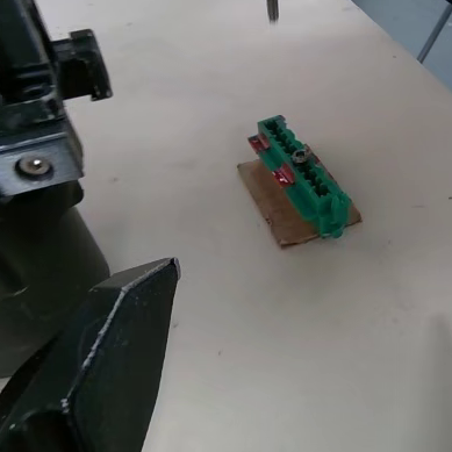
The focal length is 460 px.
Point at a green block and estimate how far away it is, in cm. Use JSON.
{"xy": [316, 195], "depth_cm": 13.2}
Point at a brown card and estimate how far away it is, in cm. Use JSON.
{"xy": [291, 230], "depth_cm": 14.1}
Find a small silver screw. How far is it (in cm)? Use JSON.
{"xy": [33, 166], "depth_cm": 7.9}
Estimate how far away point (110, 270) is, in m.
0.135
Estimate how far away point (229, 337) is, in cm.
12.0
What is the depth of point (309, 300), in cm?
12.6
